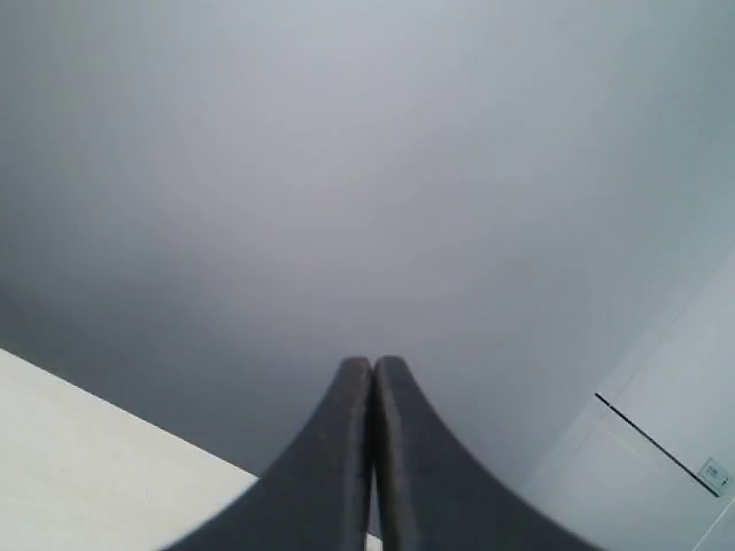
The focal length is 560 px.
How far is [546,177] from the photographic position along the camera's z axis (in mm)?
1011

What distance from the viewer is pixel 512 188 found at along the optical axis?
100.8 cm

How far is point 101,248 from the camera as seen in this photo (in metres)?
0.913

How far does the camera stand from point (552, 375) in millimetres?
1112

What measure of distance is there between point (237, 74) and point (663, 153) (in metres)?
0.762

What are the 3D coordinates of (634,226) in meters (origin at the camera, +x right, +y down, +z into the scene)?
(0.500, -0.043, 1.060)

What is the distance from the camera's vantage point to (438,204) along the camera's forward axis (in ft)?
3.267

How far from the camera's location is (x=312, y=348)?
1023 mm

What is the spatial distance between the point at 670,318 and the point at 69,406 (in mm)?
1049

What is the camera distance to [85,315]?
0.929 metres

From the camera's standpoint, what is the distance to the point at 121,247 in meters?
0.919

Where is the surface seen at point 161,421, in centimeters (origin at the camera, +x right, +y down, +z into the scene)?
(-35.5, 29.8, 98.8)

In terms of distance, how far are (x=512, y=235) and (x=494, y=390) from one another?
1.013 feet

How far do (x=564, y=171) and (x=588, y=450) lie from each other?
574 mm

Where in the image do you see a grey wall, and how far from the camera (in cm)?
(346, 173), 96.0 cm
